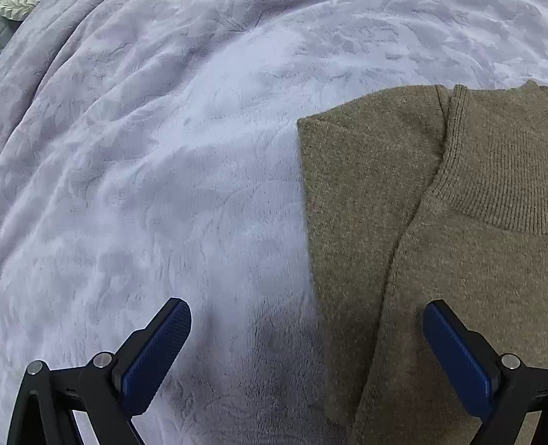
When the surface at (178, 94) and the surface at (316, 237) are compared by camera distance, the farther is the surface at (178, 94).
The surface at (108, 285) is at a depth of 6.4 inches.
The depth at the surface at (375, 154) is 5.1 inches.
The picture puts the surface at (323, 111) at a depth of 6.2 inches.
